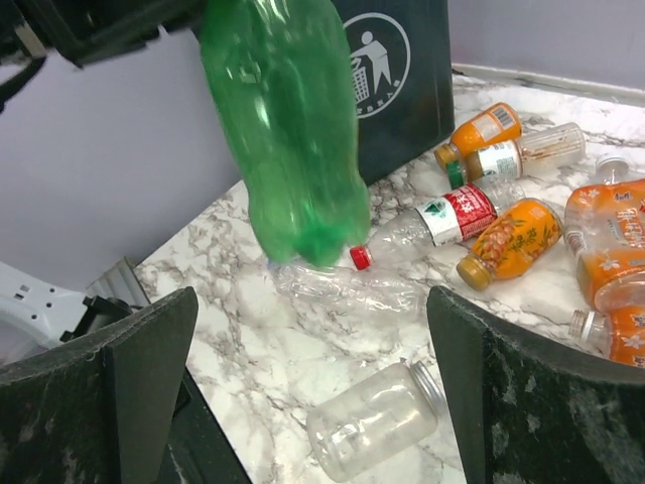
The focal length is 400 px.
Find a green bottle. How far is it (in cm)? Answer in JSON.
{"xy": [276, 63], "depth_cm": 14.4}
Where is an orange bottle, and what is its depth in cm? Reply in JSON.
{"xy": [498, 125], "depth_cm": 55.3}
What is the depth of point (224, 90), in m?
0.154
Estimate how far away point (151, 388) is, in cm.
11.2
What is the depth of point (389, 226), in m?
0.511
